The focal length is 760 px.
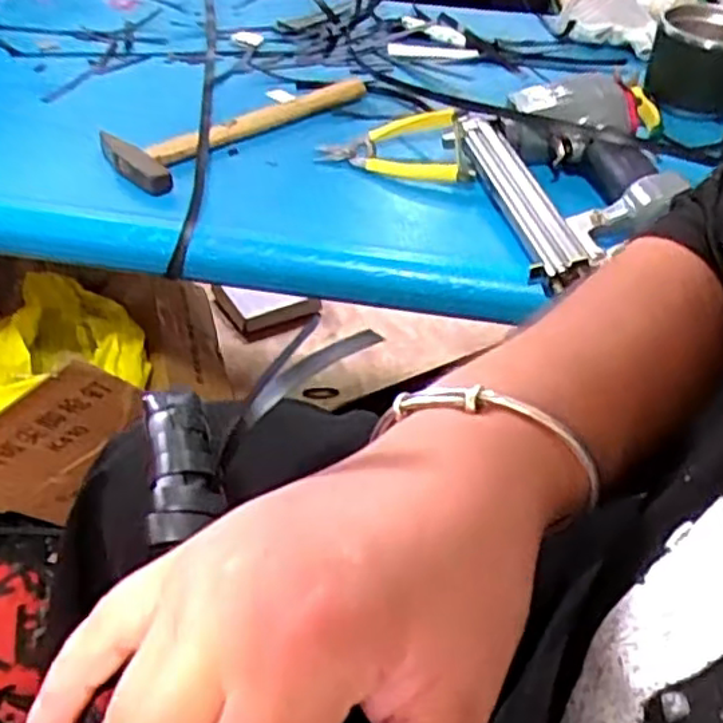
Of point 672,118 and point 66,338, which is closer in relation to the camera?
point 672,118

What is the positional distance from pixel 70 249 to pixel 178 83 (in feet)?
1.033

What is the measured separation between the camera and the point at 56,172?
63.7 centimetres

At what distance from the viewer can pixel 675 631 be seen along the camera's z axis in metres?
0.174

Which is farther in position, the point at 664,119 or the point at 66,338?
the point at 66,338

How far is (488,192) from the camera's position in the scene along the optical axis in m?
0.639

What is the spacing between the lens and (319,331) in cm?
110.4

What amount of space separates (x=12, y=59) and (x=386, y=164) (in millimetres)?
469

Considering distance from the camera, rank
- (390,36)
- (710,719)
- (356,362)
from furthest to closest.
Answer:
(356,362)
(390,36)
(710,719)

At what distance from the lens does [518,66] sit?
896 millimetres

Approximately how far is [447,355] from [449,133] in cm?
45.1

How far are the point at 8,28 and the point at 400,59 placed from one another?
17.98 inches

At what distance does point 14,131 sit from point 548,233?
0.498 meters

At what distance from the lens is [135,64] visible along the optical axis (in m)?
0.858

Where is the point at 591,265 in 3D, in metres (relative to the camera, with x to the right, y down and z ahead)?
(0.160, -0.067, 0.532)

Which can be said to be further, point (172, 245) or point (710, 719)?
point (172, 245)

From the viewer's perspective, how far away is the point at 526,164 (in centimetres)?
67.9

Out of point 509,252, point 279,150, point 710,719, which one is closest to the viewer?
point 710,719

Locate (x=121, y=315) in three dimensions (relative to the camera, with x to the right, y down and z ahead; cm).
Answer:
(-28.5, -5.5, 90.6)

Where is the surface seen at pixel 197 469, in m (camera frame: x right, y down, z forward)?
(-0.053, 0.035, 0.245)

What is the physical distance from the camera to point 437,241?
1.932 feet

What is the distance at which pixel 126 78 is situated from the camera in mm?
832

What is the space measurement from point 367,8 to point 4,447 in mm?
680
